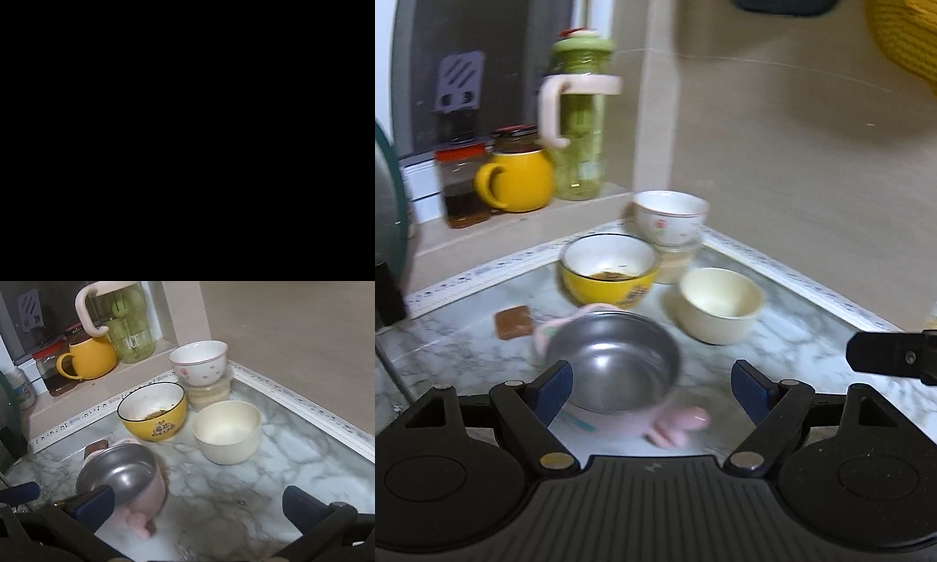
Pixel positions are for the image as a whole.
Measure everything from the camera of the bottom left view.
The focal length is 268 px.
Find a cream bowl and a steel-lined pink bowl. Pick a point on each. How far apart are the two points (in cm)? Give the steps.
Cream bowl: pixel (227, 431), depth ≈ 48.1 cm
Steel-lined pink bowl: pixel (119, 472), depth ≈ 41.1 cm
Offset across the image ≈ 18.9 cm
Depth offset = 48.1 − 41.1 = 7.0 cm
Total distance = √(offset across the image² + depth offset²) = √(18.9² + 7.0²) = 20.2 cm
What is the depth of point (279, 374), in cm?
43.3
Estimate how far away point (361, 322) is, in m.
0.243
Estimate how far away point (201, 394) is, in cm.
51.6
